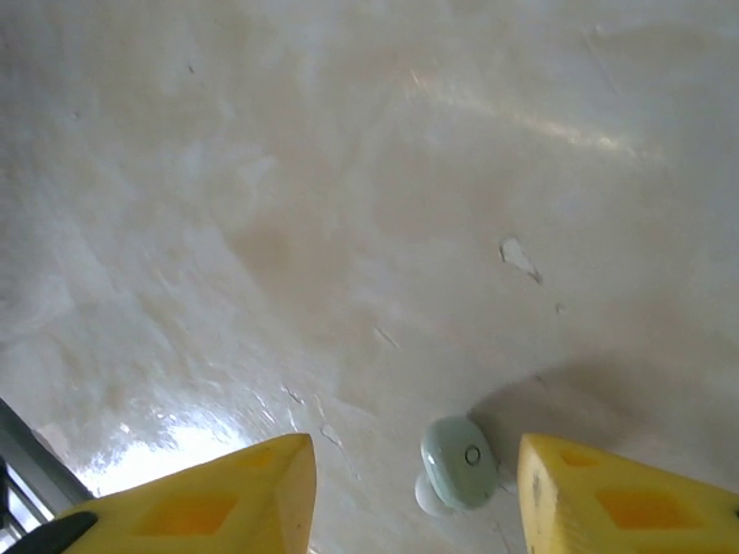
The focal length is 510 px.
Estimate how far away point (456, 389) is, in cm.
12.5
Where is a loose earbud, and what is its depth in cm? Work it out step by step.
Position in the image: (456, 461)
Opposite edges: (444, 419), (461, 510)
Apparent size = sqrt((461 - 444)^2 + (510 - 419)^2) = 93 px
Actual size: about 2.1 cm
Depth = focal length * actual size / apparent size = 510 * 2.1 / 93 = 11.5 cm
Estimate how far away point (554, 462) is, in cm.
7.8
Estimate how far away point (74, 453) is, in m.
0.246
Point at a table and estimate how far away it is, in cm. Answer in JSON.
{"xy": [388, 146], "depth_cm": 12.2}
